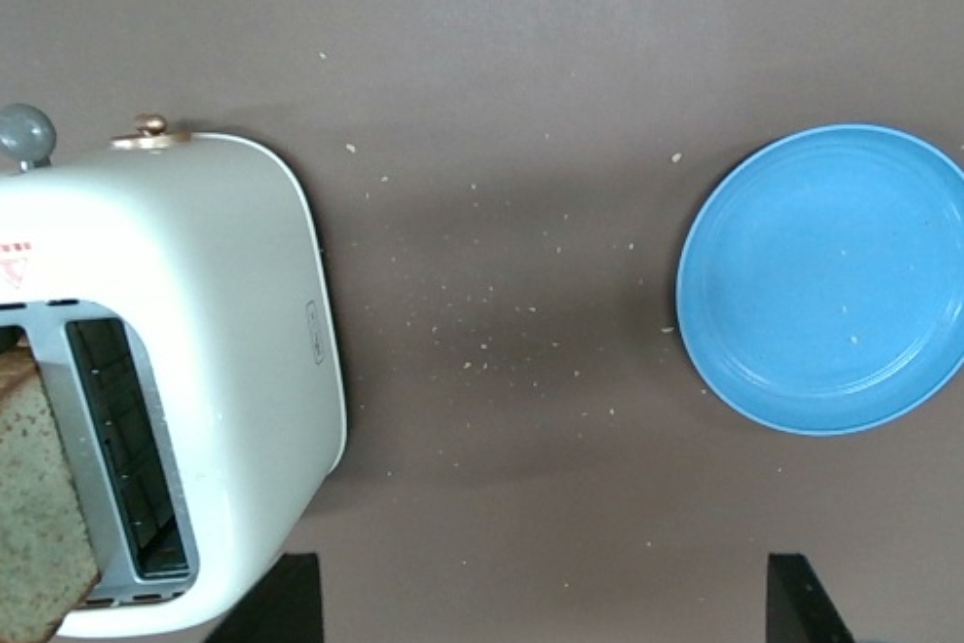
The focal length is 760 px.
Q1. Can you tell me how I should move the hand, sideways, vertically and forward or back, to get to the bread slice at (32, 567)? Measure in centimeters. Round it. Spell it out.
A1. Twenty-two centimetres left, then seven centimetres down, then fourteen centimetres forward.

Q2. Can you tell me how I should move the hand, sideways, vertically and forward or back, to get to the toaster at (152, 265)? Measure in centimeters. Round it. Spell it out.
A2. Seventeen centimetres left, then six centimetres up, then fifteen centimetres forward.

Q3. Can you tell me how I should move the hand, sideways, vertically and forward or back, to get to the blue plate at (842, 264)? Measure in centimeters. Round it. Spell it out.
A3. Seventeen centimetres right, then five centimetres up, then thirty-two centimetres forward.

